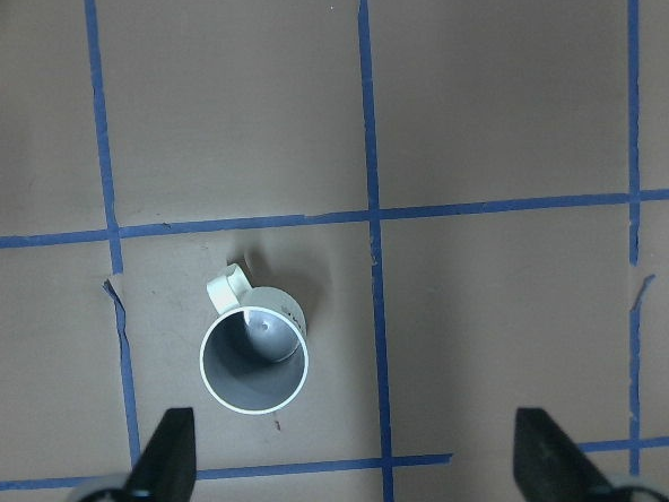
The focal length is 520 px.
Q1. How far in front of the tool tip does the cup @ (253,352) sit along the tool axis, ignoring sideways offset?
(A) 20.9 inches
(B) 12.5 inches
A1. (B)

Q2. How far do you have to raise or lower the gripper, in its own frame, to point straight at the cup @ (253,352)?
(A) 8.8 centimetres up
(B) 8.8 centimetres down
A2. (B)

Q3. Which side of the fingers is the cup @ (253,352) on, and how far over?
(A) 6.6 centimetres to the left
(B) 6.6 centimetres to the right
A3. (A)

